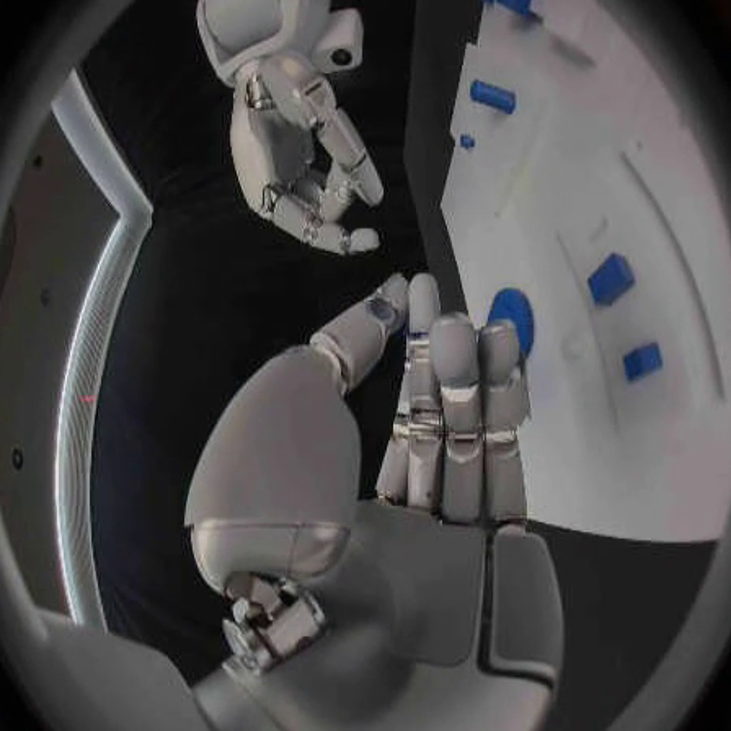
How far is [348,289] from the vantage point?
768mm

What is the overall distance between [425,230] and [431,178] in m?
0.087

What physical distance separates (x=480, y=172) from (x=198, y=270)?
1143 mm

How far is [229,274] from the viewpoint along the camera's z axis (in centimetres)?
81.9

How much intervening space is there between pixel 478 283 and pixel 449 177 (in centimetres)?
14.1

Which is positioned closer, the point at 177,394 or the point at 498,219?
the point at 498,219

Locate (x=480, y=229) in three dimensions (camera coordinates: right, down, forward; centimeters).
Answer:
(12.5, -12.0, 20.7)

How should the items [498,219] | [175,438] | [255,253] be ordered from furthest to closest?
[255,253] → [175,438] → [498,219]

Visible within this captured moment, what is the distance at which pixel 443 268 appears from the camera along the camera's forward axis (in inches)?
13.03

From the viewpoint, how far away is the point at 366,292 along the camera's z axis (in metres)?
0.759

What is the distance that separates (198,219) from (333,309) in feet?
3.173

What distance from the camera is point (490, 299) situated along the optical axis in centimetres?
20.6

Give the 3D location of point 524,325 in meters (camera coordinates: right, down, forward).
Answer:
(0.131, -0.028, 0.154)

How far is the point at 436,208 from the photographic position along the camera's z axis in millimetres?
323

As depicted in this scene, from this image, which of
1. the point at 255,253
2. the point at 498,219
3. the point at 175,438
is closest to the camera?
the point at 498,219

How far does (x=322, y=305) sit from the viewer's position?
29.92 inches

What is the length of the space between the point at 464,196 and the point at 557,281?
162 mm

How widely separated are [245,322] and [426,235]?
68.7cm

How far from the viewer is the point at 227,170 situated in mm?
945

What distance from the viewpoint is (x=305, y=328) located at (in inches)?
29.34

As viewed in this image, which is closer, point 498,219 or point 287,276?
point 498,219

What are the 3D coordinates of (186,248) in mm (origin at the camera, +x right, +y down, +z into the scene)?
(-934, -500, 883)
